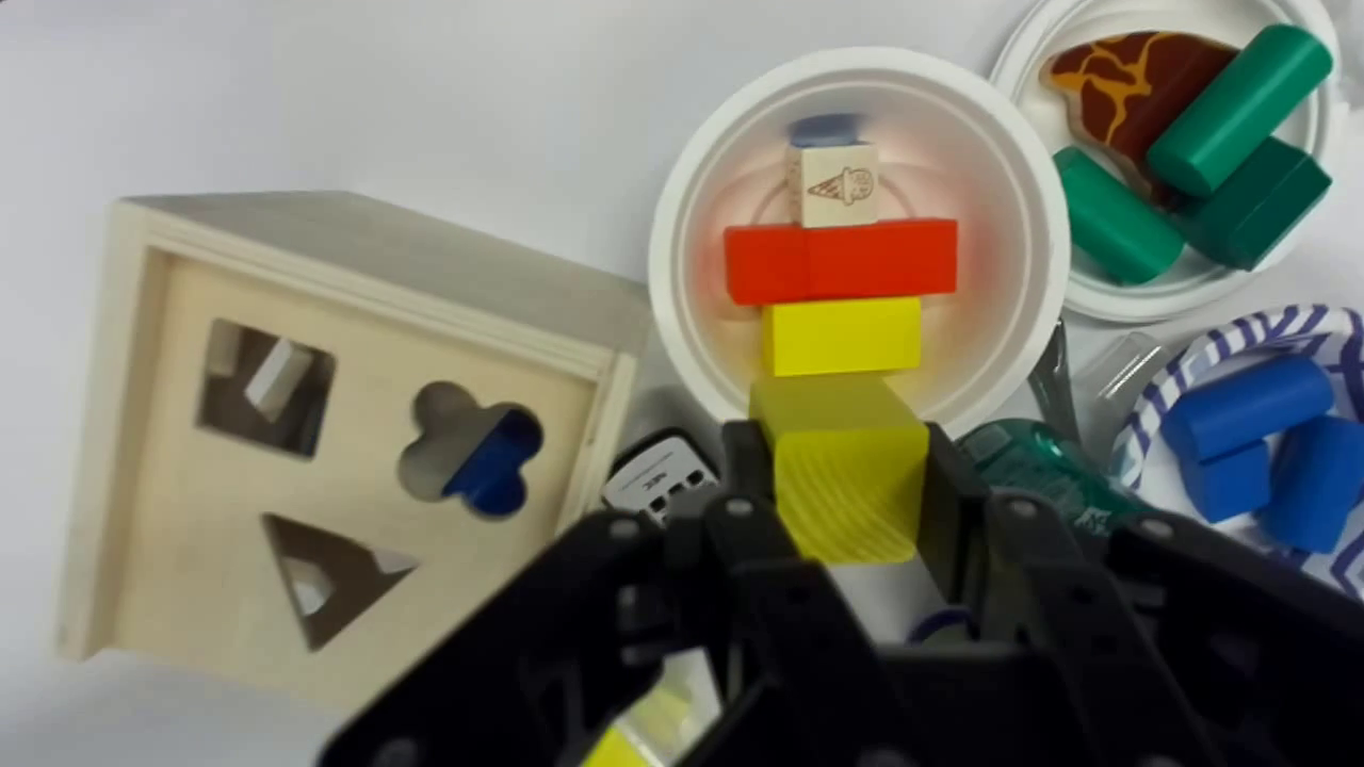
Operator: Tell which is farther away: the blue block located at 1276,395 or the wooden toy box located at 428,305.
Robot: the blue block
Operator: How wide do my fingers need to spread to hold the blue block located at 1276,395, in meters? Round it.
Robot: approximately 0.03 meters
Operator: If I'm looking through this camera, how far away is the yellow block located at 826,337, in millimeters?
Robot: approximately 313 millimeters
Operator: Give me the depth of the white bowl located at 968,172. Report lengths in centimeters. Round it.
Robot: approximately 30 centimeters
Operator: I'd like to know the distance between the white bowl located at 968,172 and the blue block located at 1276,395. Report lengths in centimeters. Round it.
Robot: approximately 17 centimeters
